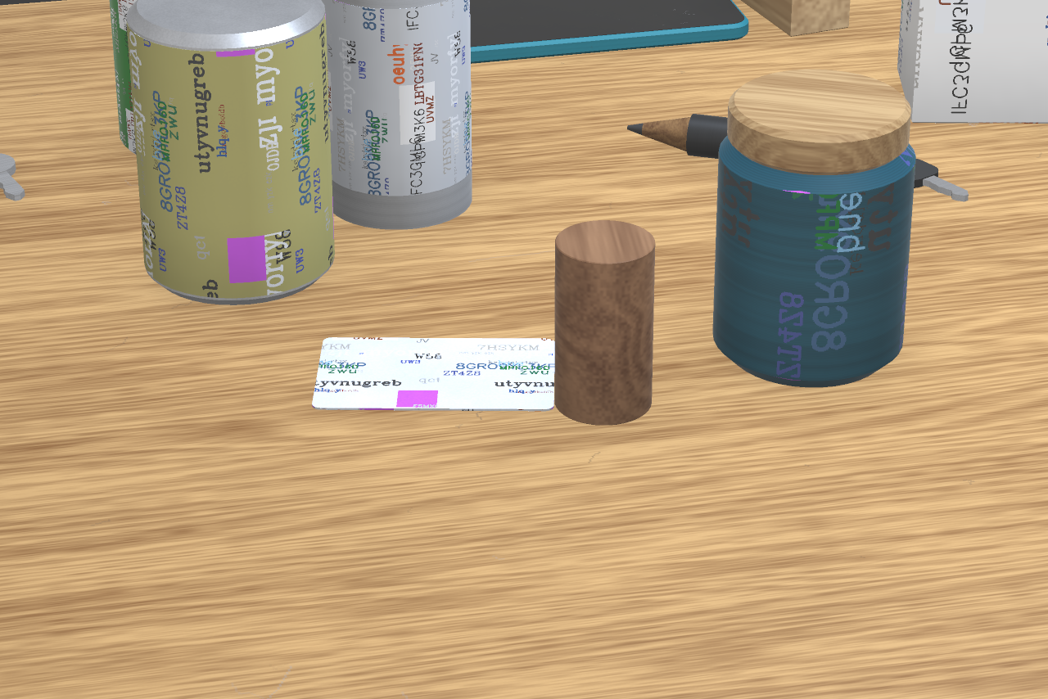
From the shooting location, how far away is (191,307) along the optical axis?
41.35 inches

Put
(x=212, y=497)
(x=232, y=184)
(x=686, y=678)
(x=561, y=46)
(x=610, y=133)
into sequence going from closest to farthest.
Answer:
(x=686, y=678), (x=212, y=497), (x=232, y=184), (x=610, y=133), (x=561, y=46)

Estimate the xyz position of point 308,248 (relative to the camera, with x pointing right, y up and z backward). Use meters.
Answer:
(-0.082, 0.038, -1.051)

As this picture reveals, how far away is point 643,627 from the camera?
2.807 ft

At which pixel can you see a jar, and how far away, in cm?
(813,227), 95.7 cm

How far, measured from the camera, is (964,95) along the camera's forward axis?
119.9cm

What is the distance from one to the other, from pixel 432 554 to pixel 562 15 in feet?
1.53

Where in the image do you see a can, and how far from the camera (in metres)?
(232,146), 1.017 metres

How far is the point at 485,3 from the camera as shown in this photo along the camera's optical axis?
4.310ft

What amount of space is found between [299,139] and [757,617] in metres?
0.28

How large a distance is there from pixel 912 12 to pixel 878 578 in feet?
1.30

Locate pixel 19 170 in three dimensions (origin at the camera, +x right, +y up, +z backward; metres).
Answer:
(-0.213, 0.075, -1.163)

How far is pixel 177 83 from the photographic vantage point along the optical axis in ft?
3.31

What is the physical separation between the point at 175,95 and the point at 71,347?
10.1 cm

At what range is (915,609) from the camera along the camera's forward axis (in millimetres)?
864

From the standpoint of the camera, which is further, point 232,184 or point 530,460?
point 232,184

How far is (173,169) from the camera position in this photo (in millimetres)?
1027

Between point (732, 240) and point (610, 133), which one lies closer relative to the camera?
point (732, 240)

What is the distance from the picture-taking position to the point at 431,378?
39.28 inches
